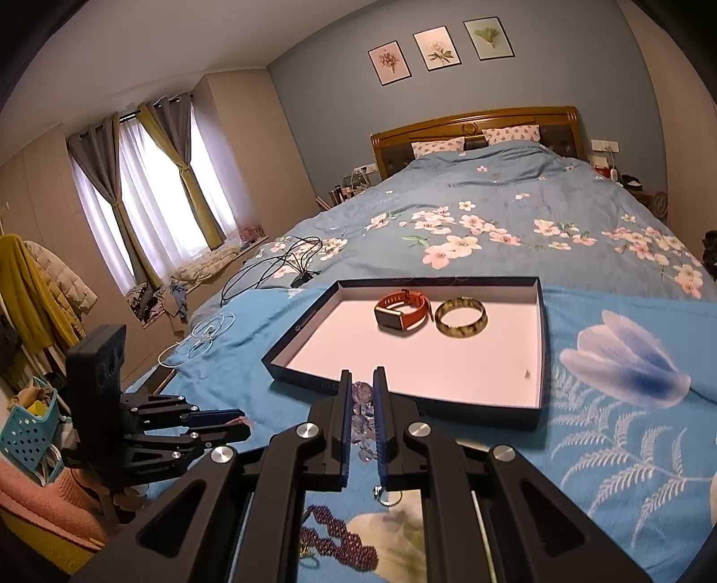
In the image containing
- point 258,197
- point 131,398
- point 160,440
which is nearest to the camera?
point 160,440

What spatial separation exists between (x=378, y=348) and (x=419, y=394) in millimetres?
88

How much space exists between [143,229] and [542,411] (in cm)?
274.5

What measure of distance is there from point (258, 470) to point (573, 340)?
29.4 cm

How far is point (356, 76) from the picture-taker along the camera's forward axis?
6.048ft

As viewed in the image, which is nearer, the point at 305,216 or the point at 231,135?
the point at 231,135

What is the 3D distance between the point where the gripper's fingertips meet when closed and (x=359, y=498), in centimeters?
11.7

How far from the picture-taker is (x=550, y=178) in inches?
40.38

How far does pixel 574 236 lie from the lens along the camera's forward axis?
0.562 m

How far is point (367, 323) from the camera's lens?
0.368 m

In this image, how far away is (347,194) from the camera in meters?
2.487

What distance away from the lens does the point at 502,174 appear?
50.38 inches

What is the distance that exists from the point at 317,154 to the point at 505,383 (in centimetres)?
302.7

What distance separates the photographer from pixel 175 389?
37.5 centimetres

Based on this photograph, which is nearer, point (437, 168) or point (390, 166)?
point (437, 168)

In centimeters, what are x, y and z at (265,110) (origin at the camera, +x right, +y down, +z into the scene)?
(-100.7, -212.7, 222.6)

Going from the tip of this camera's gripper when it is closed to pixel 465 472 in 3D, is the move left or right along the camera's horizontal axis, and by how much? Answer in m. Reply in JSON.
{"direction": "right", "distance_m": 0.025}

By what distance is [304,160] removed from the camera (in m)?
2.739

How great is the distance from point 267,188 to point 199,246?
0.901 meters

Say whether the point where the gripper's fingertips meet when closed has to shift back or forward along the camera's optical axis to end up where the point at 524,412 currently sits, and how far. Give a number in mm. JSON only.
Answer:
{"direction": "forward", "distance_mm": 34}

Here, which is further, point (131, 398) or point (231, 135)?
point (231, 135)

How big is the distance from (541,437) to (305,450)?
19.1 cm

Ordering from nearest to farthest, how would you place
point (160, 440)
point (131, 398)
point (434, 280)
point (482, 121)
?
1. point (160, 440)
2. point (131, 398)
3. point (434, 280)
4. point (482, 121)

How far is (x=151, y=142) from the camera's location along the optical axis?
166.6 cm

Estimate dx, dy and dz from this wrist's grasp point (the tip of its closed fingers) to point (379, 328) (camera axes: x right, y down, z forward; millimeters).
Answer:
(24, -15, 222)

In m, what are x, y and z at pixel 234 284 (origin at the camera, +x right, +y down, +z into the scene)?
(-0.517, -0.110, 1.048)

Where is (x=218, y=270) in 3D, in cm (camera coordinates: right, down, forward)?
(-121.2, -34.3, 210.9)
